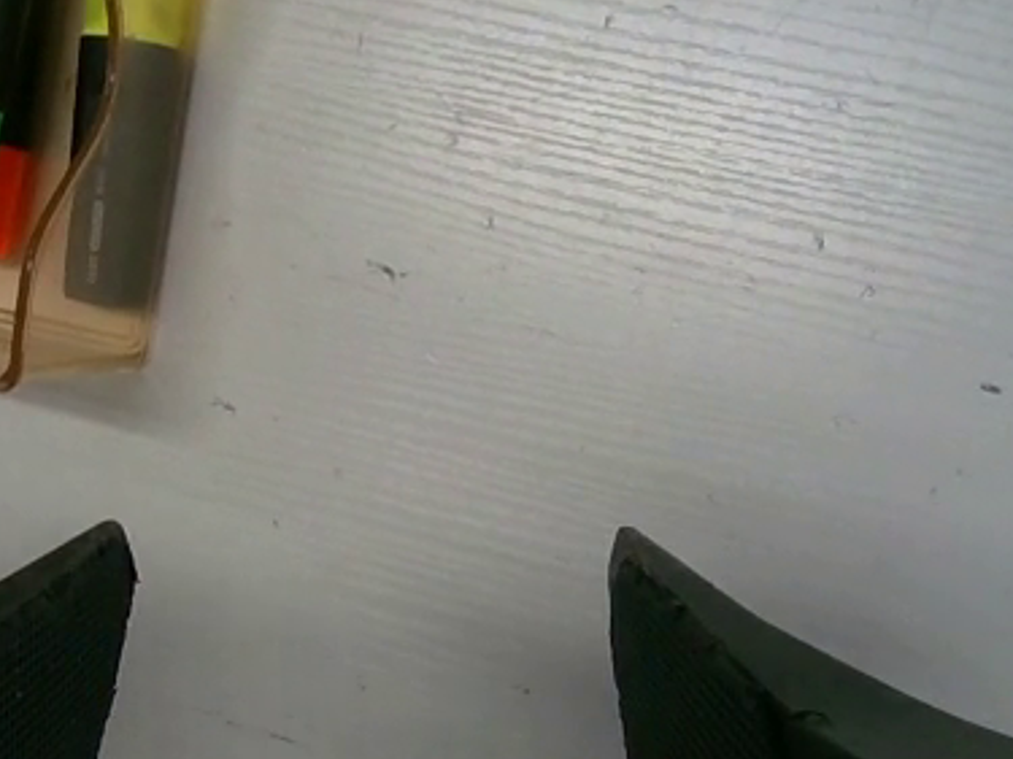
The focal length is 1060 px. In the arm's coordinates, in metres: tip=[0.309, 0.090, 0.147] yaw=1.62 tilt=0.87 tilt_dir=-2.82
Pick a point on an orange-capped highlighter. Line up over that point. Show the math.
Orange-capped highlighter: pixel (12, 187)
Going straight down, the gripper lands at: (545, 467)
Gap right in the image: about -0.154 m
Gap up in the image: about 0.078 m
Image right, in the arm's axes = (cos(yaw), sin(yaw)) = (cos(1.62), sin(1.62)) = (-0.049, 0.999)
Image up, in the arm's axes = (-sin(yaw), cos(yaw)) = (-0.999, -0.049)
Move = gap right * image right + gap up * image up = -0.154 * (-0.049, 0.999) + 0.078 * (-0.999, -0.049) = (-0.070, -0.158) m
Target = tip + move = (0.309, 0.090) + (-0.070, -0.158) = (0.239, -0.068) m
Length of the move = sqrt((-0.070)^2 + (-0.158)^2) = 0.173 m
Lined up to begin with (within 0.02 m)? 0.173 >= 0.02, so no
